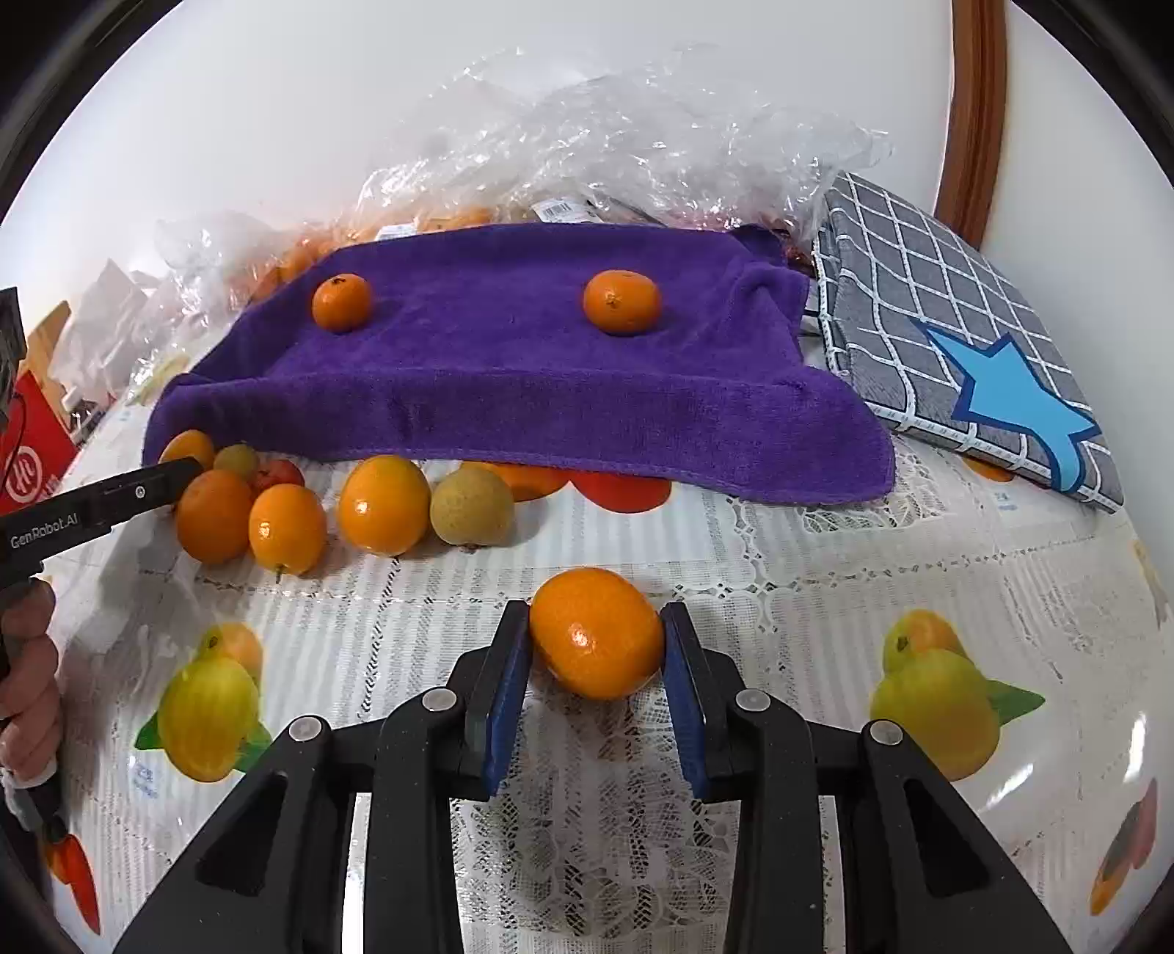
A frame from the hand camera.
(1) I want to know how far the yellowish fruit at [470, 501] is from the camera. I need it in millimeters. No need to be exact.
Solution: roughly 139 millimeters
(2) How wide do my fingers need to spread to hold the yellowish fruit at [470, 501]? I need it in millimeters. No need to be exact.
Solution: roughly 27 millimeters
(3) what is distance between the purple towel at [499, 319] and the small red fruit at [275, 472]
I need it in millimeters. No need to be exact.
Solution: roughly 155 millimeters
